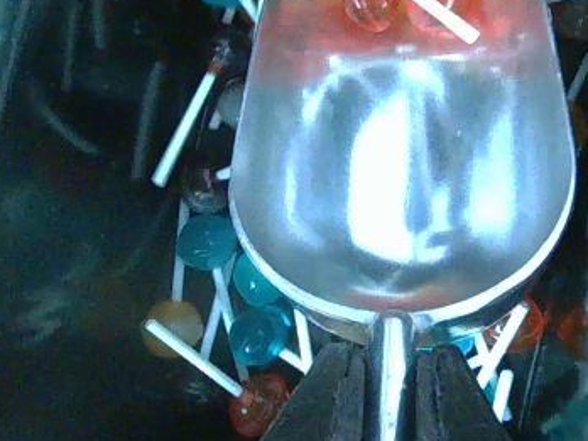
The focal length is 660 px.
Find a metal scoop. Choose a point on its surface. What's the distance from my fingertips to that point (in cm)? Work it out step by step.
Where the fingertips would meet: pixel (393, 384), depth: about 9.5 cm
Metal scoop: pixel (402, 166), depth: about 11.1 cm
Ahead = object depth - fingertip depth = 11.1 - 9.5 = 1.6 cm
Right of the fingertips: about 0.2 cm
Down from the fingertips: about -3.1 cm
Distance = sqrt(ahead^2 + right^2 + down^2) = sqrt(1.6^2 + 0.2^2 + (-3.1)^2) = 3.5 cm
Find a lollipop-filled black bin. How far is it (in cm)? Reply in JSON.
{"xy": [7, 267], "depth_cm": 10.8}
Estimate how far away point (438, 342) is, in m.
0.096
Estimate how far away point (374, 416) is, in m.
0.080
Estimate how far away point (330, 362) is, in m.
0.082
